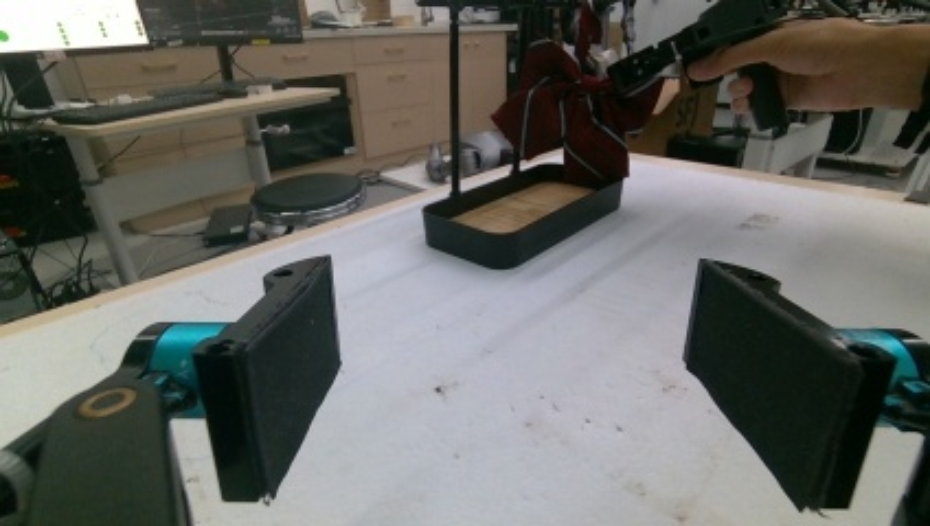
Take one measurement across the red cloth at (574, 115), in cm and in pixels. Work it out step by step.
Physical size ≈ 10.9 cm
Edge pixels: (516, 91), (623, 135)
Apparent size = sqrt((623 - 516)^2 + (135 - 91)^2) = 116 px
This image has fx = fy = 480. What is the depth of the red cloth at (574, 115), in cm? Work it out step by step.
Depth = focal length * physical size / apparent size = 480 * 10.9 / 116 = 45.1 cm
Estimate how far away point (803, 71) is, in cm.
35.0
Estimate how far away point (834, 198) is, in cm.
48.0
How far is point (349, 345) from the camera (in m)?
0.284
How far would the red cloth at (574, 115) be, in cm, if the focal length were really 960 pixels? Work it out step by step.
Depth = focal length * physical size / apparent size = 960 * 10.9 / 116 = 90.2 cm
